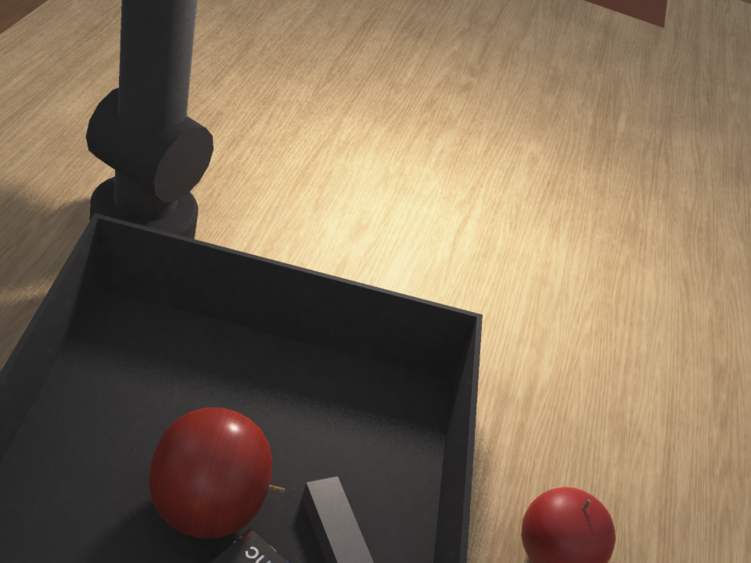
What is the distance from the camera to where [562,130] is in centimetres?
111.6

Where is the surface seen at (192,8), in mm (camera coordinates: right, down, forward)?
(-128, -190, 674)

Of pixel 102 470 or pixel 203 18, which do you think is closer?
pixel 102 470

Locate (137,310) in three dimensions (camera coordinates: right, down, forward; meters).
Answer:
(-0.186, 0.023, 0.754)

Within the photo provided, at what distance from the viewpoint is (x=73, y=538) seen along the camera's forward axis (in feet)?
1.97

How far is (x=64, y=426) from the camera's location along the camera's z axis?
0.66 m

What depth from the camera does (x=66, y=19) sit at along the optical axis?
1.05 meters

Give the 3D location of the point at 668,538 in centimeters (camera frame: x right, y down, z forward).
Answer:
(21.6, 18.9, 71.2)

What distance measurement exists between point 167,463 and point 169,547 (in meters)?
0.07

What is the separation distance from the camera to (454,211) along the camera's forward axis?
95.2 cm

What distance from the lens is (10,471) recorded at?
2.049ft

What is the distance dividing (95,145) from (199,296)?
5.62 inches

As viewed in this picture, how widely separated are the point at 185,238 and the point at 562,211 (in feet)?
1.43

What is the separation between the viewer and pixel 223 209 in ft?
2.86

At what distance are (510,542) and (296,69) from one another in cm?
61.0

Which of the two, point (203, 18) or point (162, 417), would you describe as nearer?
point (162, 417)

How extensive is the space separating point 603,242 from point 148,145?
18.61 inches

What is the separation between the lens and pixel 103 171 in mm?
874

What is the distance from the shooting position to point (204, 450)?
0.58 m

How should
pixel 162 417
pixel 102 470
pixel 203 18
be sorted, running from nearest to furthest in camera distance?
1. pixel 102 470
2. pixel 162 417
3. pixel 203 18

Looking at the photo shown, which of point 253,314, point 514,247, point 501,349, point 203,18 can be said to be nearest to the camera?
point 253,314

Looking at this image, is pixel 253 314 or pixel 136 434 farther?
pixel 253 314

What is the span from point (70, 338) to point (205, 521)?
0.21 meters
